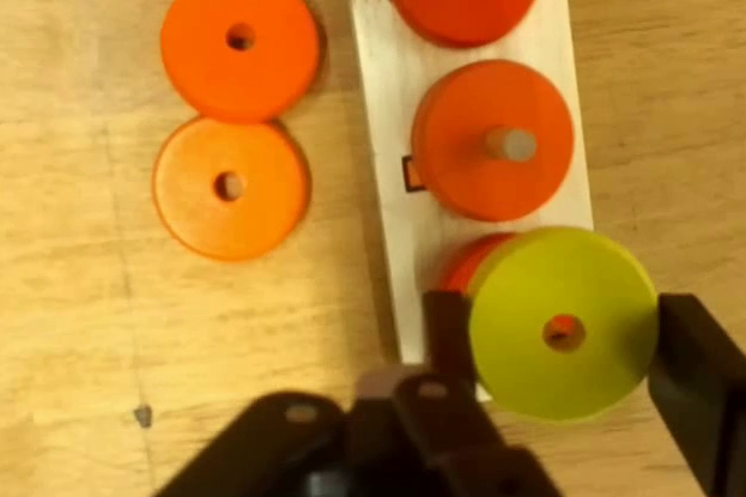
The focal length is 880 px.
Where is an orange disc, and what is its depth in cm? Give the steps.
Pixel: (238, 28)
Endpoints: (161, 46), (319, 46)
Apparent span = 319 − 161 = 158 px
True span ≈ 3.7 cm
Distance from the camera = focal length × true span ÷ apparent span = 880 × 3.7 ÷ 158 = 20.6 cm
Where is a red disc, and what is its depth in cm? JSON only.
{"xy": [462, 12], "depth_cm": 19.8}
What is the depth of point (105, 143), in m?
0.220
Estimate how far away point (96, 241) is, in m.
0.222
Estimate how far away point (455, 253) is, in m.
0.210
